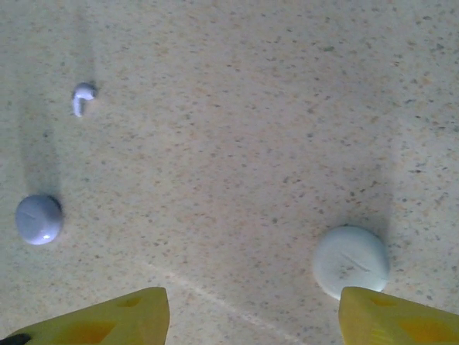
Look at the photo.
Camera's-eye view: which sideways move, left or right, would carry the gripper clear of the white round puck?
left
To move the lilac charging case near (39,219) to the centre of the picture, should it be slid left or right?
right
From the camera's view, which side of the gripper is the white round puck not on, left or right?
left
